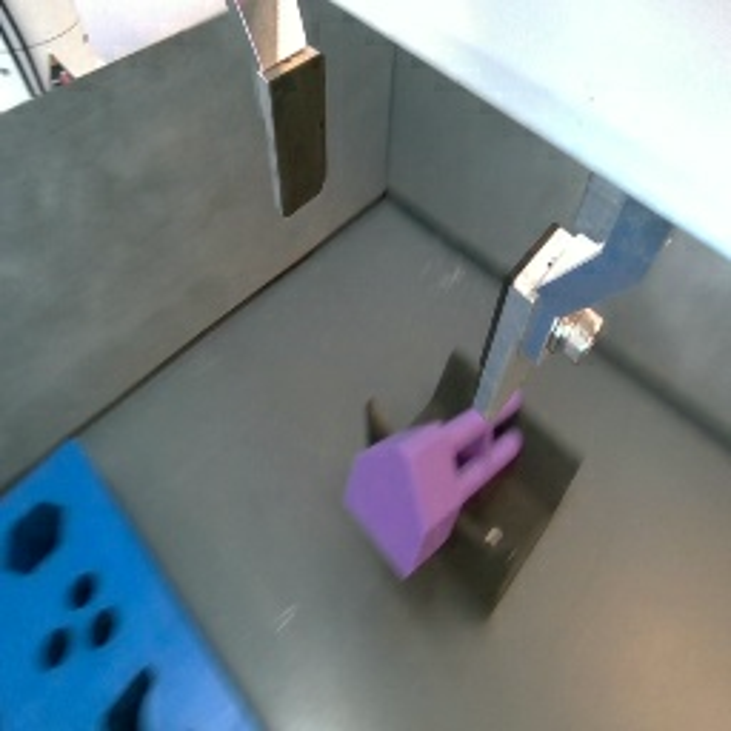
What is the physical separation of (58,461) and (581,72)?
0.38m

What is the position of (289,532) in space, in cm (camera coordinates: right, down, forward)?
(-5.3, 9.7, 35.0)

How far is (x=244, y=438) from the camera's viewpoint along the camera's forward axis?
397 millimetres

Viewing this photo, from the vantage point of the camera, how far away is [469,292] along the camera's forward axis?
47.3 cm

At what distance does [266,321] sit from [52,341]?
19.3 centimetres

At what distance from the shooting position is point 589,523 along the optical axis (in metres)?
0.34

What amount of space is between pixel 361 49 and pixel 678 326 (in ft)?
1.35

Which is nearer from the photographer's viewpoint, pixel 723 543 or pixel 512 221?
pixel 723 543

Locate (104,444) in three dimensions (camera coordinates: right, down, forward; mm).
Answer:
(-229, 51, 403)

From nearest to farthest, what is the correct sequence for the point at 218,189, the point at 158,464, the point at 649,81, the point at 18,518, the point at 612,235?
the point at 649,81 → the point at 612,235 → the point at 18,518 → the point at 158,464 → the point at 218,189

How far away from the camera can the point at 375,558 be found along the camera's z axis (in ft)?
1.10

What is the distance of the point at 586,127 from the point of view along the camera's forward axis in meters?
0.07

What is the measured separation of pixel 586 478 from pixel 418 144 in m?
0.34

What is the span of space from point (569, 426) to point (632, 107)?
0.36 metres

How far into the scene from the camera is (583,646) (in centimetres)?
29.6

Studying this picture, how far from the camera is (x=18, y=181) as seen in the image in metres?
0.39

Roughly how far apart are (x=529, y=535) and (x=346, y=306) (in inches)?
9.63

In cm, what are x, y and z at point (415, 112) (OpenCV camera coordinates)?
(7.1, -23.3, 54.2)

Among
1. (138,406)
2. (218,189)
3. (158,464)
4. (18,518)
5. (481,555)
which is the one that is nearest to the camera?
(481,555)

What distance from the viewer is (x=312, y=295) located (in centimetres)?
48.5

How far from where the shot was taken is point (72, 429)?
1.322 feet

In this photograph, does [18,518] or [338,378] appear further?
[338,378]

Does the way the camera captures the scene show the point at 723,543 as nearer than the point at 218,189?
Yes
